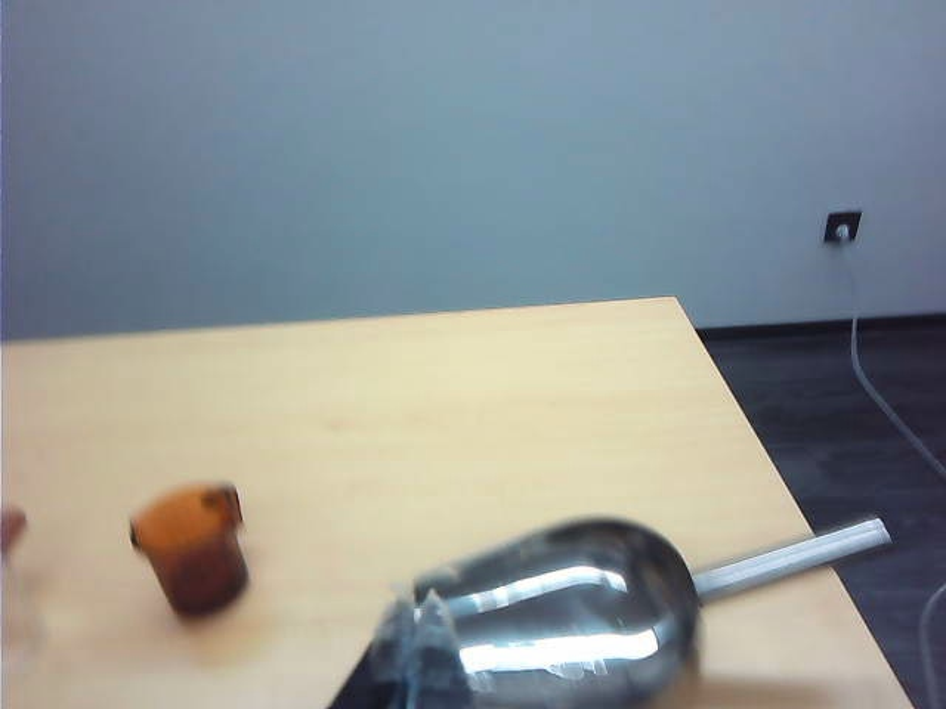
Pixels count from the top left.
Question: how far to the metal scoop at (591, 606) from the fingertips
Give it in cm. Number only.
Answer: 31.2

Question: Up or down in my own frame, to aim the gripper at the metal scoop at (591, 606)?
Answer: down

